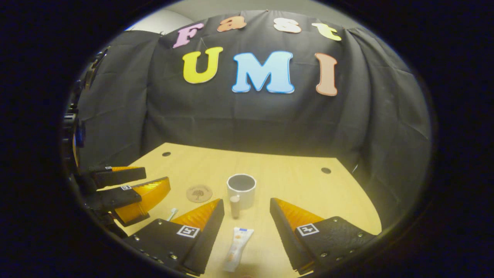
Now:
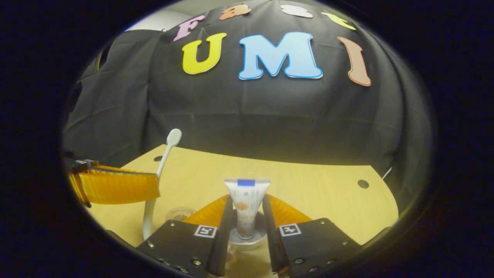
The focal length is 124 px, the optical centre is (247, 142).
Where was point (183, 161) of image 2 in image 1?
[191, 153]
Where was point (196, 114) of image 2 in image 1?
[196, 117]
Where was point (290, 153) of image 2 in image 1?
[269, 147]
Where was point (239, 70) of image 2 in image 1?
[232, 84]
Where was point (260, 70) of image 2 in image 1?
[248, 85]
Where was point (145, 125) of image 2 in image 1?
[146, 125]
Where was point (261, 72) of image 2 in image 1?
[249, 86]
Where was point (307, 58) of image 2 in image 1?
[284, 77]
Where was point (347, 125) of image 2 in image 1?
[313, 126]
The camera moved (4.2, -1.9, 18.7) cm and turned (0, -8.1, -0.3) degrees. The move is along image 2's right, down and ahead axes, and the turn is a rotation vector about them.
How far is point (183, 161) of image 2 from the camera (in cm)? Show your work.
Same point in image 1: (191, 153)
Lens distortion: too large to triangulate
Depth by eye ~ 41.9 cm
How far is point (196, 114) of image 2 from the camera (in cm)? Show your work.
Same point in image 1: (196, 117)
Lens distortion: too large to triangulate
Depth by eye ~ 59.6 cm
